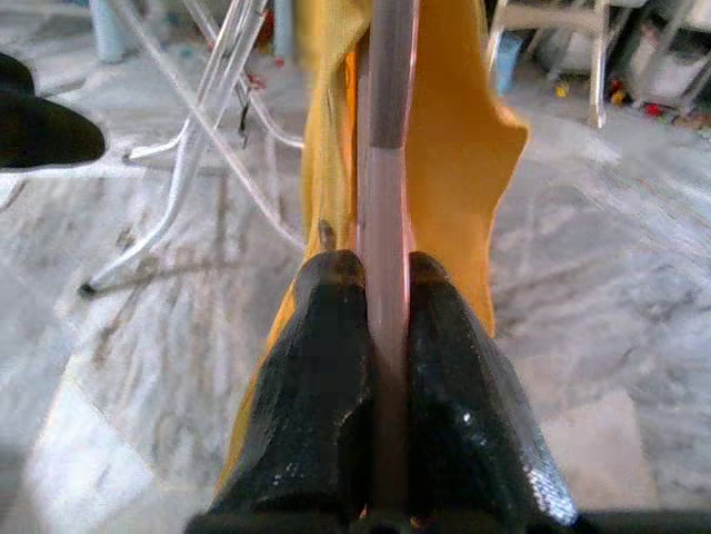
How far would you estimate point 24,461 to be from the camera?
2.402 feet

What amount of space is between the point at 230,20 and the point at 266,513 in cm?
107.5

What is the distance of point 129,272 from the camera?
3.299ft

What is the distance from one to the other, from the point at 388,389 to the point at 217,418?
32.73 inches

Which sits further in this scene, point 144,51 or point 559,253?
point 559,253

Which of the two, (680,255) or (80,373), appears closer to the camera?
(80,373)

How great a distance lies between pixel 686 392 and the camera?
965 mm

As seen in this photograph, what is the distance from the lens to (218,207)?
1185 millimetres

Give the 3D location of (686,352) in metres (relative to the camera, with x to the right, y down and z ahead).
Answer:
(0.765, 0.206, 1.040)

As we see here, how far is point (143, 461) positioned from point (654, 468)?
91.9 cm

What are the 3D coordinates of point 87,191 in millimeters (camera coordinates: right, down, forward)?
(-689, -182, 1167)

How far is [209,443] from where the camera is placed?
78.1cm

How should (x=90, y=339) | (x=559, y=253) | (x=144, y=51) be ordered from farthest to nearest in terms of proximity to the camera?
(x=559, y=253), (x=90, y=339), (x=144, y=51)

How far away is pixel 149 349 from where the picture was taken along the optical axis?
88.4 cm

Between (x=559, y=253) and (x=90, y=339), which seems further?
(x=559, y=253)

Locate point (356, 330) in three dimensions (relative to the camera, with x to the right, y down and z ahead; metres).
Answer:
(0.000, 0.010, 0.064)

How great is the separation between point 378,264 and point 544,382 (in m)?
0.98

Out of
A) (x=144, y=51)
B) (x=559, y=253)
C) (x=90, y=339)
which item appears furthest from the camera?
(x=559, y=253)

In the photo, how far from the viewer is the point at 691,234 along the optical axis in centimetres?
135.9

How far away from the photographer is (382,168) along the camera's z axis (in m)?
0.08

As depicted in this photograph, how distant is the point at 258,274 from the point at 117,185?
1.612 feet

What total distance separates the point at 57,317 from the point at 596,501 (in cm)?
107.3

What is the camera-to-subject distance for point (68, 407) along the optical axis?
795 millimetres
